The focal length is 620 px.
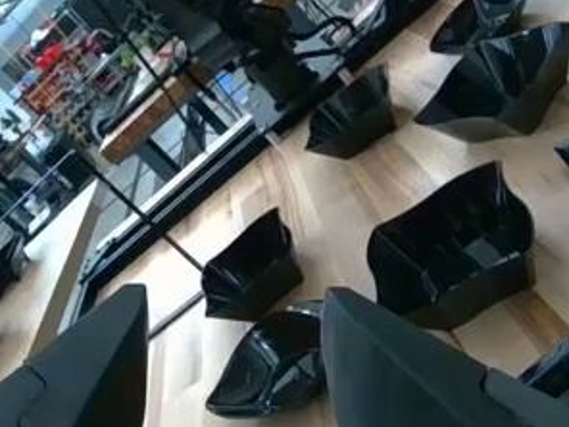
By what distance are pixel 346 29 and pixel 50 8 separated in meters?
3.494

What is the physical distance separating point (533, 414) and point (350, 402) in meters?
0.032

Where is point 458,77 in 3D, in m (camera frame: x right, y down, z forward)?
(0.138, -0.110, 0.530)

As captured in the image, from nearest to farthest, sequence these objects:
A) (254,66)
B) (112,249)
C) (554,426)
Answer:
(554,426)
(254,66)
(112,249)

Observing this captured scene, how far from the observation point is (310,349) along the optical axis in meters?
0.392

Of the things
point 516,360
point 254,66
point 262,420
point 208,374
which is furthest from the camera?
point 254,66

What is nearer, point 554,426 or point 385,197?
point 554,426

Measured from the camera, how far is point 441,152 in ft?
1.596

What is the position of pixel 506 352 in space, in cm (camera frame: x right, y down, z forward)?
(10.4, 6.7, 31.6)

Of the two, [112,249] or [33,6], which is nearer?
[112,249]

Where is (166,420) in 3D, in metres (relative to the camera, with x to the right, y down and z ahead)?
(-0.092, 0.160, 0.474)

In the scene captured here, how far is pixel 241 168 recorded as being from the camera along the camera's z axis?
0.794 m

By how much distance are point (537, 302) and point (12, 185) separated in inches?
151.22

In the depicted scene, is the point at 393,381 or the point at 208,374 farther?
the point at 208,374

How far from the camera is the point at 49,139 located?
3.765 meters

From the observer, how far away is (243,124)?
84.5 cm

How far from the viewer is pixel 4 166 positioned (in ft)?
12.140

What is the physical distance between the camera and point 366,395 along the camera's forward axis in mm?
90

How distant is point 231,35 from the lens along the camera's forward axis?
683mm

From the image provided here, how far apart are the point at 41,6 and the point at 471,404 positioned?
4.305 m

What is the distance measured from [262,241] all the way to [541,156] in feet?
0.709

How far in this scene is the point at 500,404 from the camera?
0.071 metres

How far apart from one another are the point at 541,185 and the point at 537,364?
0.130 m
